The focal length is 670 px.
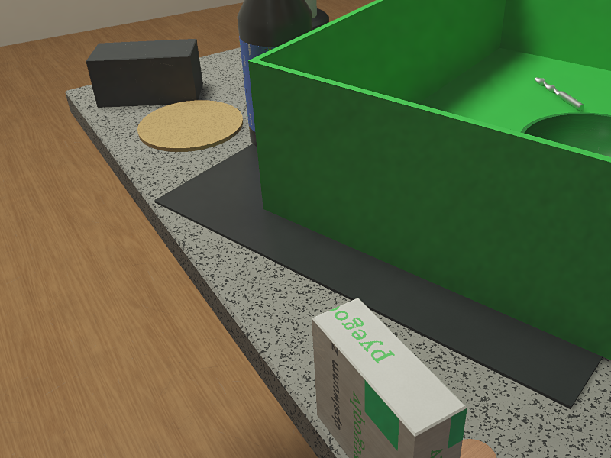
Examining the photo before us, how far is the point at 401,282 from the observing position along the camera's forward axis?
1.441 ft

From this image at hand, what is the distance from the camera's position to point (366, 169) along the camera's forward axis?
0.426 meters

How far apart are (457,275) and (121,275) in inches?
48.08

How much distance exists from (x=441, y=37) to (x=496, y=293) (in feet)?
1.054

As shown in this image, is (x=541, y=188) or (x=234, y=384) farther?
(x=234, y=384)

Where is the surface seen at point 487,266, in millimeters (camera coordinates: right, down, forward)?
(109, 23, 401)

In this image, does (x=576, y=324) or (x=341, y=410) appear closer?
(x=341, y=410)

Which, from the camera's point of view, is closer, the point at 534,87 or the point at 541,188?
the point at 541,188

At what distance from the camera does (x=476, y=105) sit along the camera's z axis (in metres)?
0.639

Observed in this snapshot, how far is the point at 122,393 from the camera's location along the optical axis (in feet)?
4.068

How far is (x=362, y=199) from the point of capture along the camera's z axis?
0.442 metres

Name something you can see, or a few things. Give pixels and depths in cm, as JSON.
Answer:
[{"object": "box", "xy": [145, 72], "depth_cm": 66.5}, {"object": "coaster", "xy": [190, 126], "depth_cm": 63.4}]

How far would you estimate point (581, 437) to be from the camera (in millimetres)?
338

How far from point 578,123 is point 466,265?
20.4cm

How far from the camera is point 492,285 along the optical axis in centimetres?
40.6

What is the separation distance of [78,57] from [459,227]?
2.564 metres

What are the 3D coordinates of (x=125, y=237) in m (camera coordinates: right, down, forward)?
(-0.444, 0.020, 1.646)

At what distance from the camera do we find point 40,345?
4.438 feet
